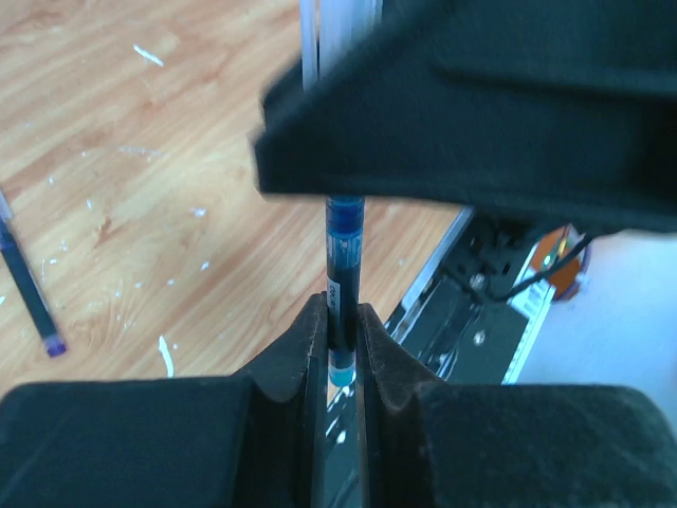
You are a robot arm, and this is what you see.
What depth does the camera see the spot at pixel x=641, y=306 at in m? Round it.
Somewhere near 0.46 m.
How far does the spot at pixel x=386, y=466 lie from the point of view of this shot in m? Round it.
Roughly 0.06 m.
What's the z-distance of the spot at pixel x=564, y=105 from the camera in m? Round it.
Around 0.07 m.
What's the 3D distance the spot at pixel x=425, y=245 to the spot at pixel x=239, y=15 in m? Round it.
About 0.28 m.
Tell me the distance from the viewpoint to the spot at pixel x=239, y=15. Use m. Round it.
It's roughly 0.39 m from the lens.
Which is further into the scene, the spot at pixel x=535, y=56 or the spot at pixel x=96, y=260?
The spot at pixel x=96, y=260 is the farther one.
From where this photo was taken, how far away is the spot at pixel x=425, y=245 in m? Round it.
Roughly 0.38 m from the viewpoint.
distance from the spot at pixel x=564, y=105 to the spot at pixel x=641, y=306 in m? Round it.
That's roughly 0.50 m.
